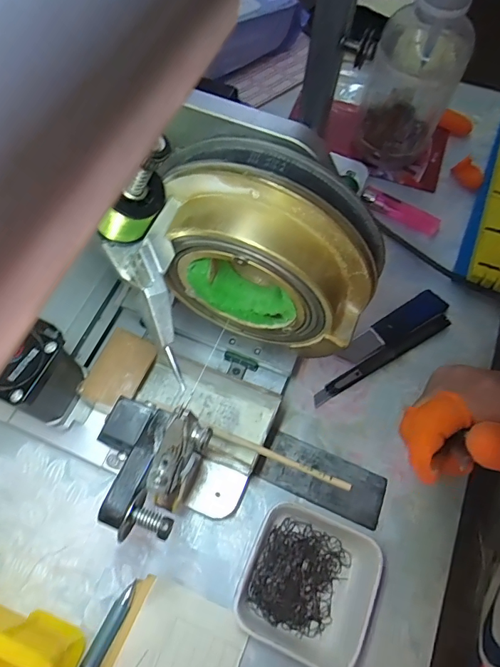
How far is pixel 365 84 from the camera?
19.56 inches

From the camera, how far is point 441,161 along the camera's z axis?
44.3 centimetres

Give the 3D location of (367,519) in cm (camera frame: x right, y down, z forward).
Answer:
(8.5, 13.4, 31.2)

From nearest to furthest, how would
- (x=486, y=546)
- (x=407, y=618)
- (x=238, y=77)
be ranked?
(x=407, y=618), (x=486, y=546), (x=238, y=77)

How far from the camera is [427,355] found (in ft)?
1.191

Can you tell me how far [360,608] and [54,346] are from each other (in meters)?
0.255

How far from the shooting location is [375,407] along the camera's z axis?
34.6 cm

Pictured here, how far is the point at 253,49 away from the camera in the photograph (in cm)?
48.1

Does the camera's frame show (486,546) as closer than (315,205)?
No

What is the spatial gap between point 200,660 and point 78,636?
7.8 cm

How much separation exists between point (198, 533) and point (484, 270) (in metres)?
0.315

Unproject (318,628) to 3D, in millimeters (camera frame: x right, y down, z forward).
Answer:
(44, 190, 279)

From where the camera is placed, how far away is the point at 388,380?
1.160 feet

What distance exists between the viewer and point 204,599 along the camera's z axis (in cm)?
28.7

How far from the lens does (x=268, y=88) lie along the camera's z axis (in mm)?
484

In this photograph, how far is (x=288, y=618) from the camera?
28.0cm

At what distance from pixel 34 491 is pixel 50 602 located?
0.073m

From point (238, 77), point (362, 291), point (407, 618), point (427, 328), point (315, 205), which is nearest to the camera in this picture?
point (315, 205)

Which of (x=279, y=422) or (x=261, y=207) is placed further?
(x=279, y=422)

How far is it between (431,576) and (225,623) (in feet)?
0.472

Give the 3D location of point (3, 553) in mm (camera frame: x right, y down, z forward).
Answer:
(-169, 151, 297)

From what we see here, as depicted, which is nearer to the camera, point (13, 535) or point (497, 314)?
point (13, 535)

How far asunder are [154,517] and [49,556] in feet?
0.519
